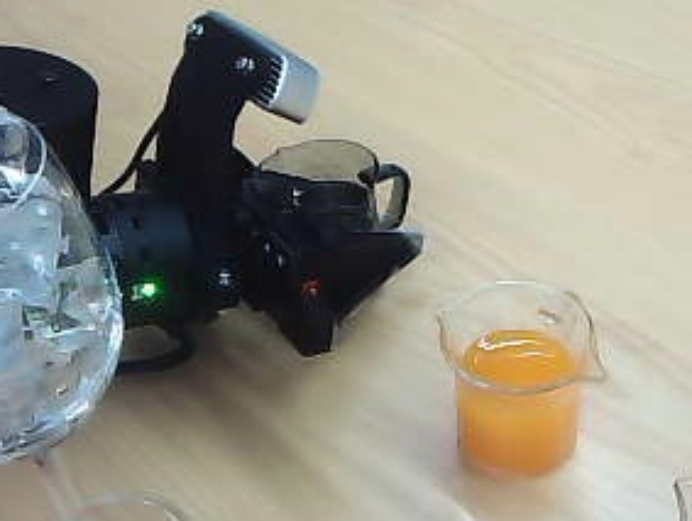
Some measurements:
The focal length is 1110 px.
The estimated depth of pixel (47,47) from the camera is 0.725 m.
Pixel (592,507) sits 0.440 m from the camera.
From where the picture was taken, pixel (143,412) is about 0.500 m away.
